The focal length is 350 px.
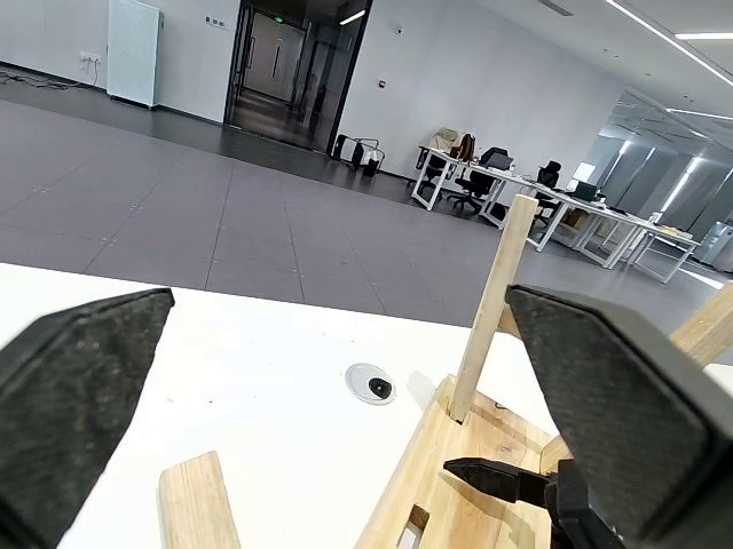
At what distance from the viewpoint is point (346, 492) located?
278 mm

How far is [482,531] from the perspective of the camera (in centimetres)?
26.7

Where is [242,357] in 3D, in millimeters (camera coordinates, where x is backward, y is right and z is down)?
(-368, -128, 73)

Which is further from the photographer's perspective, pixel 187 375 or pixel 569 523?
pixel 187 375

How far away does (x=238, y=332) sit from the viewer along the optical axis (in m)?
0.397

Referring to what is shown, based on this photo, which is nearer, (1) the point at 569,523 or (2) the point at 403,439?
(1) the point at 569,523

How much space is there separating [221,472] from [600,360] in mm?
265

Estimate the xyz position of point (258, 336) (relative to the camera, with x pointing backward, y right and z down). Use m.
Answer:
(-0.402, -0.122, 0.056)

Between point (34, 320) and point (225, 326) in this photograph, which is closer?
point (34, 320)

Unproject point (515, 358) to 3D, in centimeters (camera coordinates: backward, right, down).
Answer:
(-54.7, 24.2, 11.1)

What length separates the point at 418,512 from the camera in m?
0.269

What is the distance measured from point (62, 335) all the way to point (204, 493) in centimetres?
22.1

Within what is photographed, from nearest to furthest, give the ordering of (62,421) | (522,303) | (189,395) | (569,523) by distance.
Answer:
(62,421), (522,303), (569,523), (189,395)

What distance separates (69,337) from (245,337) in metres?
0.345

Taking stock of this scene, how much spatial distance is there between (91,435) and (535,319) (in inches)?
3.81

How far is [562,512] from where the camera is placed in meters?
0.213

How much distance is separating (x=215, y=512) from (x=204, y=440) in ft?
0.222

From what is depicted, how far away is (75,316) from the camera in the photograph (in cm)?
6.5

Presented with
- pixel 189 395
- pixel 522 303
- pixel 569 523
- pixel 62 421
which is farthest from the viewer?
pixel 189 395

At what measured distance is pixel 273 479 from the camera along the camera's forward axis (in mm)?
268

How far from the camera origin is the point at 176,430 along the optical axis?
0.277 m

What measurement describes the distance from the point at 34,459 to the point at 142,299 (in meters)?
0.039

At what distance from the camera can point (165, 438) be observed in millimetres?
268
